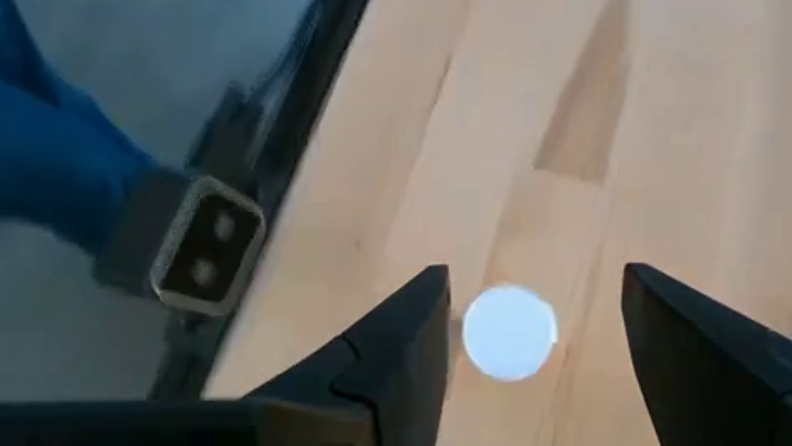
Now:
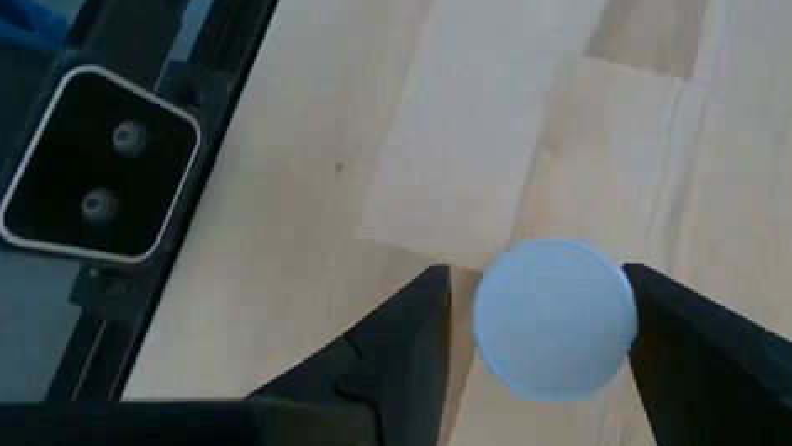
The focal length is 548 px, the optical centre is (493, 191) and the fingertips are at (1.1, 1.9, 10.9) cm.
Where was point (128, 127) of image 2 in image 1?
[224, 219]
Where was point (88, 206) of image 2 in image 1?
[195, 269]
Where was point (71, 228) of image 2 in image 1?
[187, 284]
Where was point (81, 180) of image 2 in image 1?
[191, 251]
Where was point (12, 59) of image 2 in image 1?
[162, 178]
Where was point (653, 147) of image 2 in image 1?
[577, 230]
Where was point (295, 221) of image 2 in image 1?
[327, 281]
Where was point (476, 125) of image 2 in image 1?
[456, 214]
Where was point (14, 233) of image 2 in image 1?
[159, 288]
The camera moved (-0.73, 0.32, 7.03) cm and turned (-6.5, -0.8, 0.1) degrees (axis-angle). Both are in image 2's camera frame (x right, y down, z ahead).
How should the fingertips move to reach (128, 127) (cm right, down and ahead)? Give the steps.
Same point in image 1: (224, 219)
Lens distortion: small
Corrected for the turn = (224, 219) rotated by (6.5, 0.8, -0.1) degrees = (233, 157)
Shift in x = 233 − 128 = 105 px
Pixels from centre = 233 − 493 = -260 px
Depth = (focal length × move right − pixels from centre × move ahead) / shift = (548 × (-0.73) − (-260) × 7.03) / 105 = (-400.04 − (-1827.8)) / 105 = 1427.76 / 105 = 13.6 cm
Right of the camera = (x − centre x) × depth / focal length = (128 − 493) × 13.6 / 548 = -9.1 cm
Down from the camera = (y − centre y) × depth / focal length = (127 − 191) × 13.6 / 548 = -1.6 cm
From the fingertips = (right, down, depth) − fingertips = (-9.1, -1.6, 13.6) − (1.1, 1.9, 10.9) = (-10.2, -3.5, 2.7) cm
Would the fingertips close on that exact spot? no
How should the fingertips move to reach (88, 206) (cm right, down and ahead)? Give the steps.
Same point in image 1: (195, 269)
Lens distortion: small
Corrected for the turn = (195, 269) rotated by (6.5, 0.8, -0.1) degrees = (208, 206)
Shift in x = 208 − 88 = 120 px
Pixels from centre = 208 − 493 = -285 px
Depth = (focal length × move right − pixels from centre × move ahead) / shift = (548 × (-0.73) − (-285) × 7.03) / 120 = (-400.04 − (-2003.55)) / 120 = 1603.51 / 120 = 13.4 cm
Right of the camera ≈ -10.1 cm
Down from the camera ≈ 0.4 cm
From the fingertips = (right, down, depth) − fingertips = (-10.1, 0.4, 13.4) − (1.1, 1.9, 10.9) = (-11.2, -1.5, 2.5) cm
Would the fingertips close on that exact spot? no
